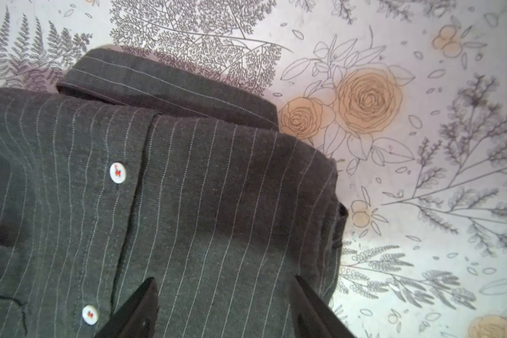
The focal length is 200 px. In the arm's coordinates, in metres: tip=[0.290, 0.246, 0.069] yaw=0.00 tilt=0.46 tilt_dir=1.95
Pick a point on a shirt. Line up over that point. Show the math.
Shirt: pixel (222, 217)
Where the gripper would land: (228, 267)
Offset right in the image ≈ -0.004 m
Offset up in the image ≈ 0.027 m
Image right, in the arm's axes = (cos(yaw), sin(yaw)) = (cos(0.00), sin(0.00)) = (1.000, 0.000)
Image up, in the arm's axes = (-sin(yaw), cos(yaw)) = (0.000, 1.000)
Move = offset right · image right + offset up · image up = -0.004 · (1.000, 0.000) + 0.027 · (0.000, 1.000) = (-0.004, 0.027) m
New position = tip + move = (0.290, 0.246) + (-0.004, 0.027) = (0.286, 0.273) m
Distance to move = √((-0.004)² + 0.027²) = 0.027 m
Lined up to begin with (within 0.02 m)? 0.027 ≥ 0.02, so no
